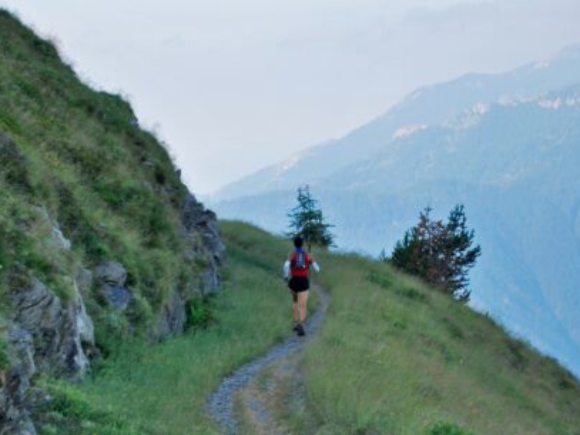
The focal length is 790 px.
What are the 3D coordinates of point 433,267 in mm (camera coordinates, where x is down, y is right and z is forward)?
(3718, 10715, 57934)

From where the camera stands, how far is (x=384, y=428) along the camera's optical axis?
547 inches

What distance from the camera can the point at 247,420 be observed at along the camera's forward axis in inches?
553

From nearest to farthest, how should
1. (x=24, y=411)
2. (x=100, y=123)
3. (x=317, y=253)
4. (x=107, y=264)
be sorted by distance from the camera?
(x=24, y=411) < (x=107, y=264) < (x=100, y=123) < (x=317, y=253)

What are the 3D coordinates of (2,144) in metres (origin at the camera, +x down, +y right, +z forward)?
(-1.45, -5.72, 16.17)

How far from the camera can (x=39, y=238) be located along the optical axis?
1408 centimetres

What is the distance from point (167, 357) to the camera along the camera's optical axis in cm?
1631

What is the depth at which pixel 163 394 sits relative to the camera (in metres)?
13.8

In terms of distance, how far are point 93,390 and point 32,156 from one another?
24.6 ft

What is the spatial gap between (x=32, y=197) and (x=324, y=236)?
42194 mm

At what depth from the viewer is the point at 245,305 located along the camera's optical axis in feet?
79.9

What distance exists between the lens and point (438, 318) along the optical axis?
33.1 metres

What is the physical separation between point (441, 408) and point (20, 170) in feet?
33.6

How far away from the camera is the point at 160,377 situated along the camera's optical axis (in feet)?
48.8

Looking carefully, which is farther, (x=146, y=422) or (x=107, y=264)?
(x=107, y=264)

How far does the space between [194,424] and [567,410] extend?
22228 mm

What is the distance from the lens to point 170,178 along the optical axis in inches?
1205

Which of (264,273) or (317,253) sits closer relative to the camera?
(264,273)

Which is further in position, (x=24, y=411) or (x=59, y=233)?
(x=59, y=233)

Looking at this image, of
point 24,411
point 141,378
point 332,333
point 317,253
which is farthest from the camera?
point 317,253

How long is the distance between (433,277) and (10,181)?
44447 millimetres

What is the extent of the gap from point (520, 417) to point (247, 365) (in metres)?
9.74

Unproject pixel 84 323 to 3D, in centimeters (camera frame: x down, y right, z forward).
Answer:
(186, -361, 1422)
